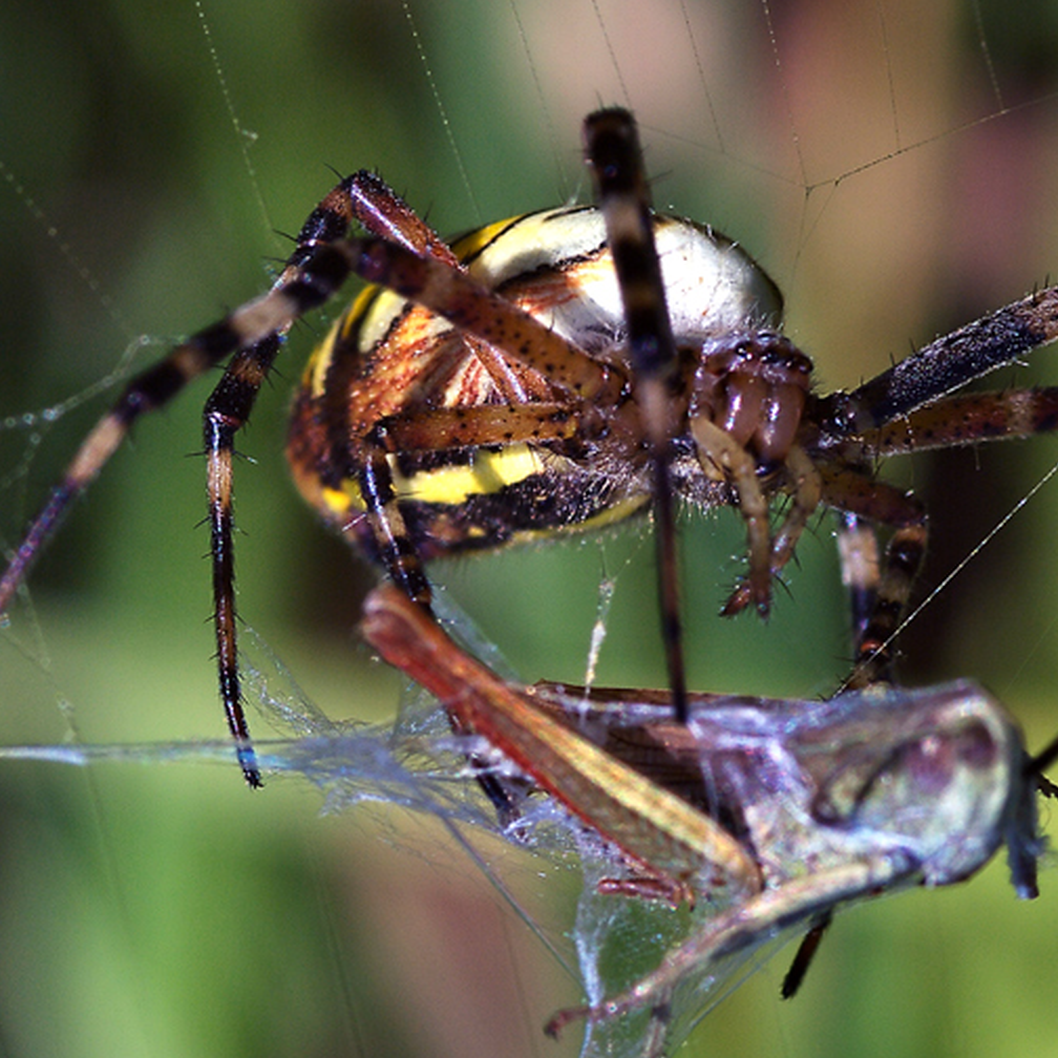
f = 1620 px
Question: From the camera's point of view, is the grasshopper at (x=739, y=800) more than 60 millimetres away?
Answer: No.

Question: Please tell me the depth of the surface at (x=721, y=452) as seen from the camera. No need to be exact.
Answer: Roughly 39 millimetres from the viewpoint.

Question: Guess how far the surface at (x=645, y=817) is from the lens. No need to be exact.
Answer: 30 millimetres, roughly.

Question: What depth would a depth sensor at the camera report for the surface at (x=805, y=767)? No need to be exact.
Answer: Estimated at 30 millimetres.

Question: What's the z-distance of the surface at (x=679, y=777) from the camera? No need to be exact.
Answer: Around 31 millimetres.

Question: Estimate the real-world distance between the surface at (x=721, y=452) and the surface at (x=805, y=767). No need to be exact.
Answer: About 12 millimetres apart.

